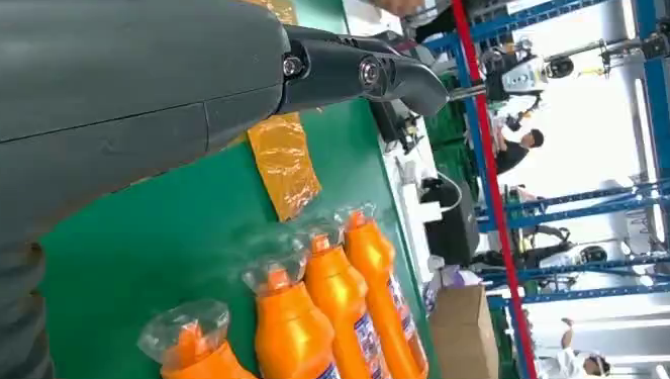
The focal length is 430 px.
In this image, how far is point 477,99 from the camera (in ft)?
7.420

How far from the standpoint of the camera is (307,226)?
0.542 meters

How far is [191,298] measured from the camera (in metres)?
0.353

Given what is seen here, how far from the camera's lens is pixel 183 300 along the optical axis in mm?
346

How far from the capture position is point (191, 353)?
0.298m

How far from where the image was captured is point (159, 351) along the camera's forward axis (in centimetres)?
29.5
